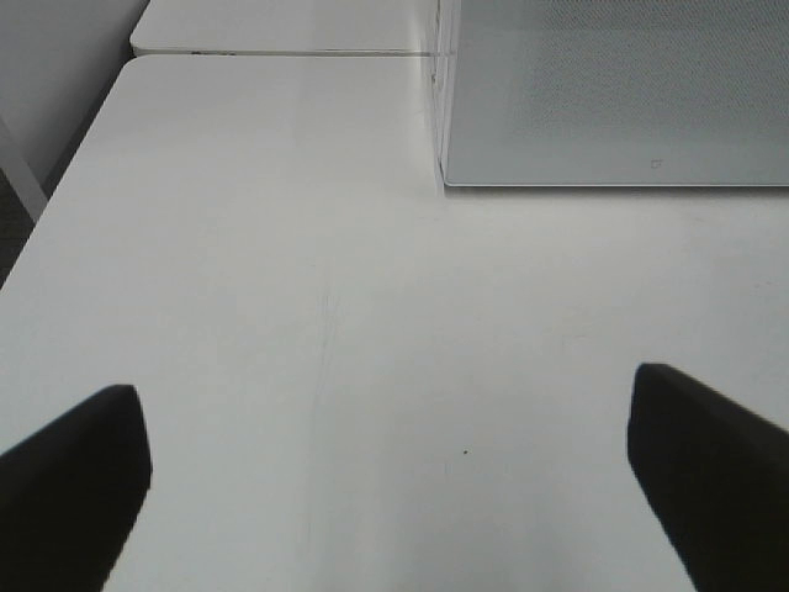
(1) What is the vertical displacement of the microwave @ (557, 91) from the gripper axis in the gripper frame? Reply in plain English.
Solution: In the wrist view, the vertical jog that puts the tool tip in line with the microwave is 3.5 cm up.
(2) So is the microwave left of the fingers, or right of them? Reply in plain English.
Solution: For alignment with the microwave, the direction of travel is right.
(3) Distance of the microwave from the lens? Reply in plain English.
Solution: The microwave is at a depth of 44.4 cm.
